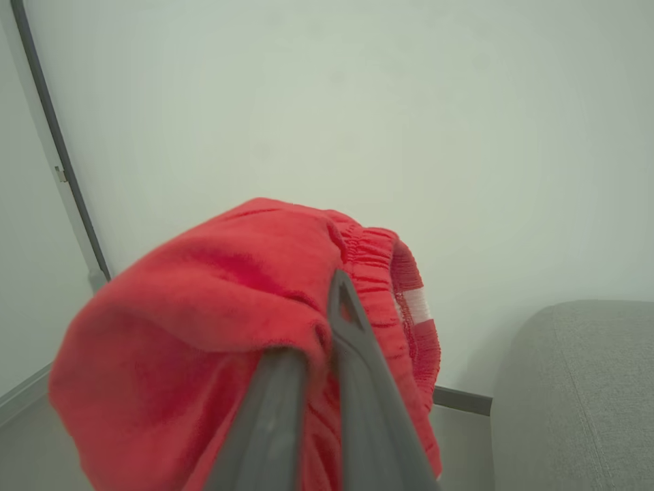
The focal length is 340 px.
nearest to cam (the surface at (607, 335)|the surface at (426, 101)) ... The surface at (607, 335).
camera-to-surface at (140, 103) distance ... 27in.
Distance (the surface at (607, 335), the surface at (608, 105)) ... 11in.
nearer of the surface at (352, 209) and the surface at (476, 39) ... The surface at (476, 39).
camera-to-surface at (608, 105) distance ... 16in.
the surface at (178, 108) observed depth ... 26in.
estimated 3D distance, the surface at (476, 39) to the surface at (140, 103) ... 24in.
